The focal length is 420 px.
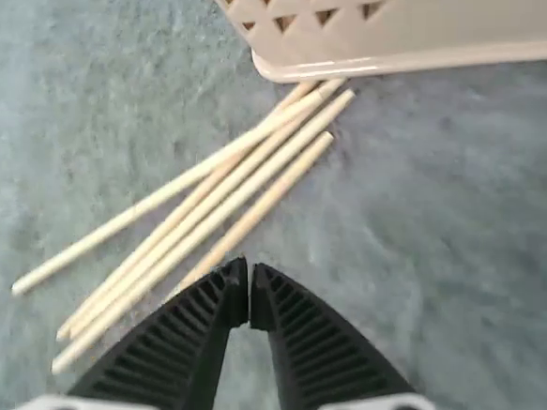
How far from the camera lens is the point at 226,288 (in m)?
0.117

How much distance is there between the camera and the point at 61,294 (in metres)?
0.228

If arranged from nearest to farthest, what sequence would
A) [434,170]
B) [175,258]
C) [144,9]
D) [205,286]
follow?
[205,286] < [434,170] < [175,258] < [144,9]

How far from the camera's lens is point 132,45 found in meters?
0.250

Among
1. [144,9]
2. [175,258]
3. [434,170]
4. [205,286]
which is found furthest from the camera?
[144,9]

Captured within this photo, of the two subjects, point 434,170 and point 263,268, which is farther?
point 434,170

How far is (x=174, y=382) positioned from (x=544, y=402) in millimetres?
120

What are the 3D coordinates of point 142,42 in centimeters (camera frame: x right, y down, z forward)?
(-7.6, -9.4, 24.8)

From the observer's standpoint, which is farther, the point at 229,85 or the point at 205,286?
the point at 229,85

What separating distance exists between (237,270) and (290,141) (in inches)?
3.13

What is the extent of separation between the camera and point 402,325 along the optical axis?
15.5 centimetres

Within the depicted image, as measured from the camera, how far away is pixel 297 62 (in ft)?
0.596

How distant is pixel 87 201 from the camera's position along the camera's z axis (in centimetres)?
23.5

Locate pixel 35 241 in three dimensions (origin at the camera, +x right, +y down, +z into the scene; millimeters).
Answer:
(-136, 21, 245)

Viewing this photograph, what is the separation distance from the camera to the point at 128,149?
232 mm

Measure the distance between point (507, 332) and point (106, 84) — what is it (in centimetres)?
23.7

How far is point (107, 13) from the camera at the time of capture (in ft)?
0.872

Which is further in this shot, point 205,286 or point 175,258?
point 175,258

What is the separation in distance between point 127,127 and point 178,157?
0.043 metres

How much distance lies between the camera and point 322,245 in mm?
174

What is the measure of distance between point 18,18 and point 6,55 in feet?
0.098

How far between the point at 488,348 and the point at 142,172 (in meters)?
0.177

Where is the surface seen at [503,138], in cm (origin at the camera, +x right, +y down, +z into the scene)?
(8.4, -2.4, 15.5)
